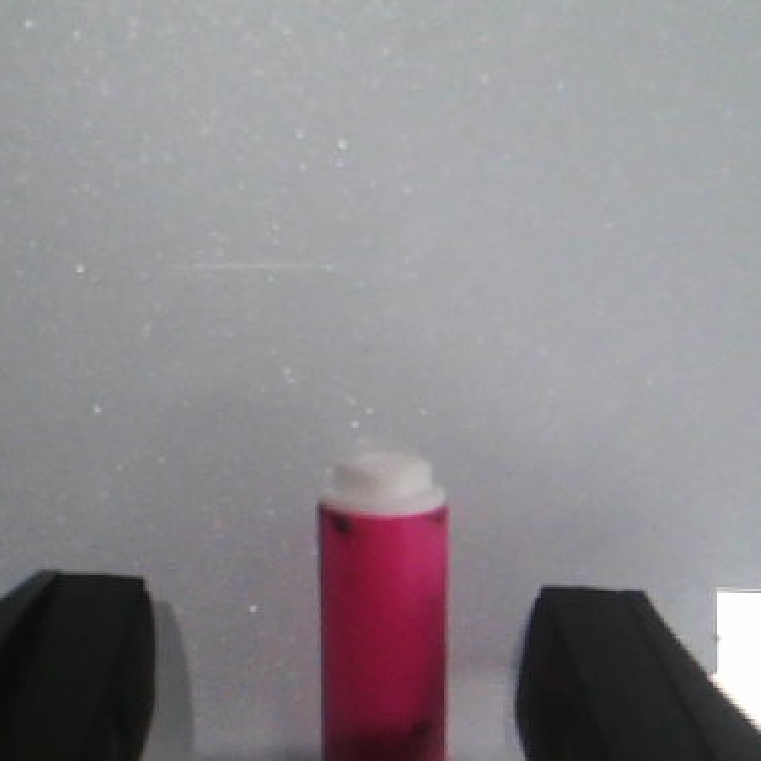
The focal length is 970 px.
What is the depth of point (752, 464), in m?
0.126
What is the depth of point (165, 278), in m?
0.122
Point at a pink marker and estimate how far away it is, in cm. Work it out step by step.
Location: (385, 516)
Endpoints: (324, 701), (444, 701)
Span in pixels = 444 - 324 = 120 px
Physical span: about 1.5 cm
Depth = focal length * physical span / span in pixels = 970 * 1.5 / 120 = 12.1 cm
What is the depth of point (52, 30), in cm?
11.8
